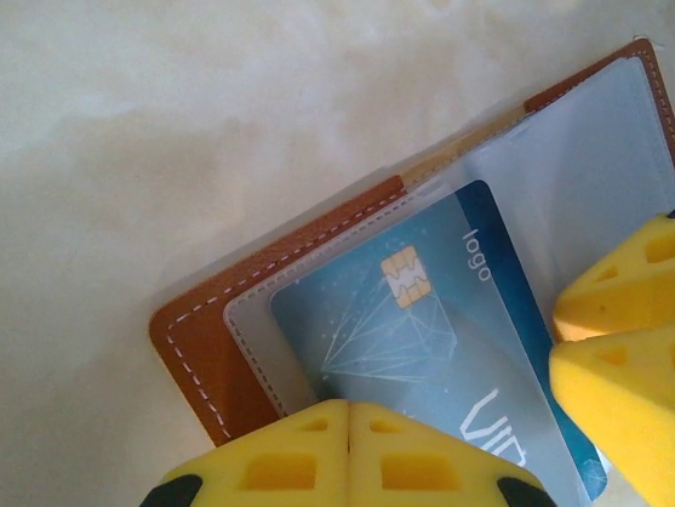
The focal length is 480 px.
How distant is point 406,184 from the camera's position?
10.6 centimetres

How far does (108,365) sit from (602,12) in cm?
15.6

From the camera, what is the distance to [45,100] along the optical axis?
0.075 meters

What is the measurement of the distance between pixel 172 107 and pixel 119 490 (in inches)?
2.64

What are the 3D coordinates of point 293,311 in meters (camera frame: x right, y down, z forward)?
(-0.008, 0.011, 0.092)

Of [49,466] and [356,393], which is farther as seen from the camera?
[356,393]

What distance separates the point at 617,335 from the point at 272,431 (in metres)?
0.068

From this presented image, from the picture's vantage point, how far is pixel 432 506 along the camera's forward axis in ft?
0.190

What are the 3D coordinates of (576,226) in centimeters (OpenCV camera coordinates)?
(6.4, -0.7, 12.6)

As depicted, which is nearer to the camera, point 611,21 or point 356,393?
point 356,393

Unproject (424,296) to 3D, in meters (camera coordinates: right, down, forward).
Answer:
(0.019, 0.009, 0.101)

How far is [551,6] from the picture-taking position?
126 mm

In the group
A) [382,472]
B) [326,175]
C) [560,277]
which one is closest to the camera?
[382,472]

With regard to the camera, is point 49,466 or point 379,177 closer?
point 49,466

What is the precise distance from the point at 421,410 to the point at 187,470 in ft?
0.176

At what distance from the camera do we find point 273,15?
0.091 metres

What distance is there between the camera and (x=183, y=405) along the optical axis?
86mm

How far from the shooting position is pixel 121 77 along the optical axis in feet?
0.260

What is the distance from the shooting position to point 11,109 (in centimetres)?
7.3

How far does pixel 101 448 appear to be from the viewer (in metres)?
0.080

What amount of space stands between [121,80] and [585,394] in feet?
0.337

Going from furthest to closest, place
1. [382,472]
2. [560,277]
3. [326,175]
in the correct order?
[560,277], [326,175], [382,472]
